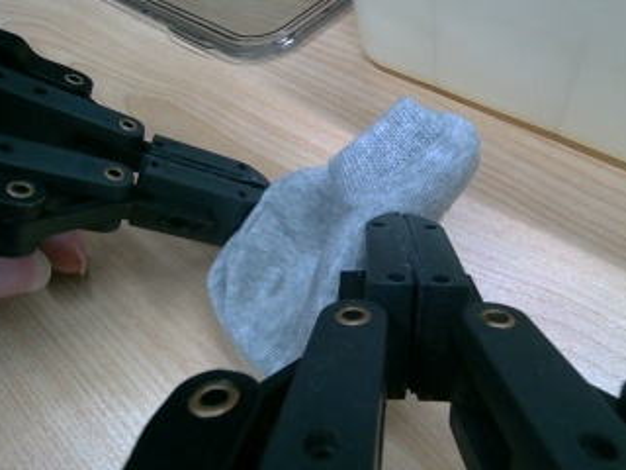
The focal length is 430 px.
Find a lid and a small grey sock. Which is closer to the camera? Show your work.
Lid: pixel (249, 28), depth ≈ 24.4 cm
Small grey sock: pixel (402, 171), depth ≈ 9.5 cm
Compare the depths: 9.5 < 24.4
Closer to the camera: small grey sock
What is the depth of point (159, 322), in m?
0.147
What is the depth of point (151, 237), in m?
0.168
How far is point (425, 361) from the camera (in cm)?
7.6
